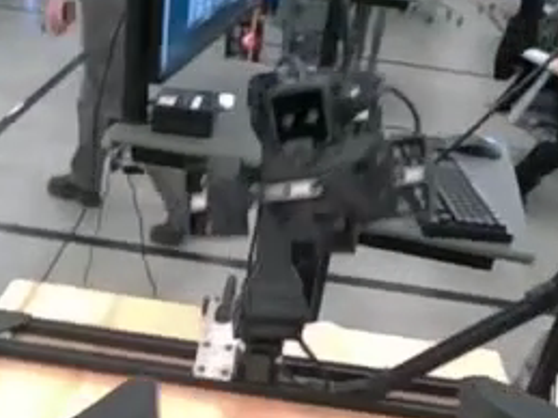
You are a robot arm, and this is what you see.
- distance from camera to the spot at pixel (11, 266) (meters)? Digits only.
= 2.545
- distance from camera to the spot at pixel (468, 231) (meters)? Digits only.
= 1.238
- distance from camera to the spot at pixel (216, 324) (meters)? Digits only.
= 0.988
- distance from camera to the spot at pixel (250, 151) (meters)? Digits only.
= 1.261
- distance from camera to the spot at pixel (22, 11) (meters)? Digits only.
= 6.020
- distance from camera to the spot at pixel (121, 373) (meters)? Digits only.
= 0.893
